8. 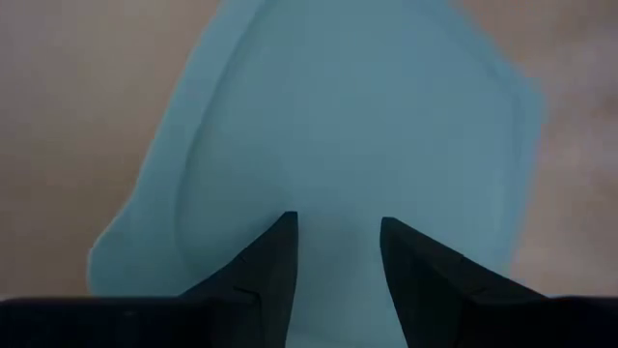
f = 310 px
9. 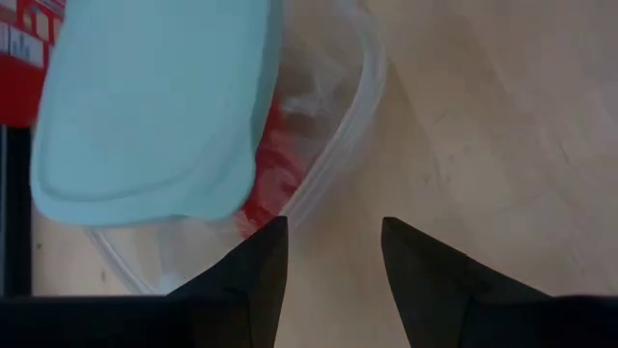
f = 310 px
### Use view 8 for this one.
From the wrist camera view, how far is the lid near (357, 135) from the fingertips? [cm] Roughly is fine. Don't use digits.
Three centimetres

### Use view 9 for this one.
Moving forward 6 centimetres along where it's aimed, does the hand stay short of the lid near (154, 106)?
No

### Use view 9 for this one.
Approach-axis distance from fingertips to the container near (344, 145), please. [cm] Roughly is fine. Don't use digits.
Eight centimetres

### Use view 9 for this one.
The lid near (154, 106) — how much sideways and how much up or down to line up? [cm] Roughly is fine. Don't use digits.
Left seven centimetres / up four centimetres

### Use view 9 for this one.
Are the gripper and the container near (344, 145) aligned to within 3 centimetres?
Yes

